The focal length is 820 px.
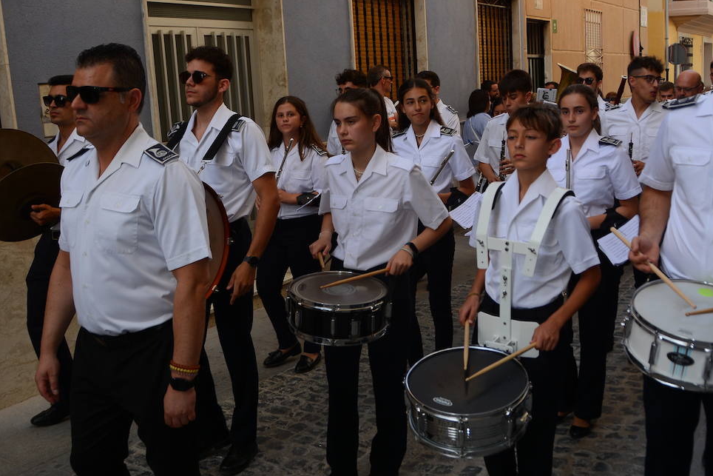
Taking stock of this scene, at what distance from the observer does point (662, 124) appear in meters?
3.15

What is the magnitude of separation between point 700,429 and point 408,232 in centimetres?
201

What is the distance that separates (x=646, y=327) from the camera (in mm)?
2711

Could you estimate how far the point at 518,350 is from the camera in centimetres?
310

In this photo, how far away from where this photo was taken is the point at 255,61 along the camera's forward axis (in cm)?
809

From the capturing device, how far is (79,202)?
290 cm

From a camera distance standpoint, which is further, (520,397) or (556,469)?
(556,469)

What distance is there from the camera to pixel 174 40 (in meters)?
7.24

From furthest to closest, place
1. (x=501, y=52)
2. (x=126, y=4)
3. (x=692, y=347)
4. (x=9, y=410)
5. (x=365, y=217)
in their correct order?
(x=501, y=52) > (x=126, y=4) > (x=9, y=410) > (x=365, y=217) > (x=692, y=347)

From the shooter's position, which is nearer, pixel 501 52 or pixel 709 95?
pixel 709 95

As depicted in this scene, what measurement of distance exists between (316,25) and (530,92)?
8.97ft

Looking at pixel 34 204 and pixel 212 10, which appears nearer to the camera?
pixel 34 204

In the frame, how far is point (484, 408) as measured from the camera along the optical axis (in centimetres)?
278

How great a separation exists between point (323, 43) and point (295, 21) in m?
0.49

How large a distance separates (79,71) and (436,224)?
5.89ft

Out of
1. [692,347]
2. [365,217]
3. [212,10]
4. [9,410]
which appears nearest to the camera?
[692,347]

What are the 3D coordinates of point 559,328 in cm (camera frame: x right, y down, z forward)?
(76, 34, 305)

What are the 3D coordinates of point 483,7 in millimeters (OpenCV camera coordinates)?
(1902, -3442, 12302)

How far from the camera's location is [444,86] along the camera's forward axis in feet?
36.0

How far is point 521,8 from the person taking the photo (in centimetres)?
1307

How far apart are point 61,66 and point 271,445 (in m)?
3.10

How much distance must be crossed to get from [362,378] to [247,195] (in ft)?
5.51

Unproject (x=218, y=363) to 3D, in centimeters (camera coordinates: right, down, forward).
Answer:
(-101, 92, 604)
